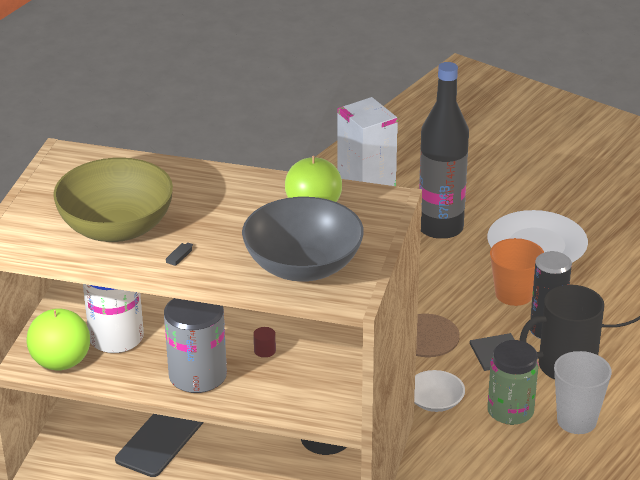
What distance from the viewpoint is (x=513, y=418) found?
2285 mm

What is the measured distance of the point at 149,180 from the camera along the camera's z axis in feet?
6.696

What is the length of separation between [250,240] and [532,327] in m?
0.666

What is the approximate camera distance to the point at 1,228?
2.014m

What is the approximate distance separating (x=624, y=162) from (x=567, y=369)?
668 mm

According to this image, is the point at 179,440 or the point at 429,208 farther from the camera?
the point at 429,208

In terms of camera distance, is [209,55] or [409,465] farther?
[209,55]

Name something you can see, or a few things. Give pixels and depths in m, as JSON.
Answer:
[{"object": "bowl", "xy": [113, 198], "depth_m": 2.049}, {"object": "coaster", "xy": [435, 335], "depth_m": 2.456}]

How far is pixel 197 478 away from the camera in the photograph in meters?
2.198

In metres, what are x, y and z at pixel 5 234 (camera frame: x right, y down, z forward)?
(-0.387, -0.007, 2.004)

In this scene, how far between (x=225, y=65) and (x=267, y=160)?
1.813ft

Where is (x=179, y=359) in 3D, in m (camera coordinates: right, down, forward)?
(-0.174, 0.148, 2.020)

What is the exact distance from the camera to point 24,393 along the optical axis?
7.201 feet

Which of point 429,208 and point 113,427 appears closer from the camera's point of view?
point 113,427

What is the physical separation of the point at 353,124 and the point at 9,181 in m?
2.075

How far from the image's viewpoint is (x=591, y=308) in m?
2.379

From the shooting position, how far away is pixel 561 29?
5162 mm

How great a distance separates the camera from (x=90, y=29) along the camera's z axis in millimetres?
5179
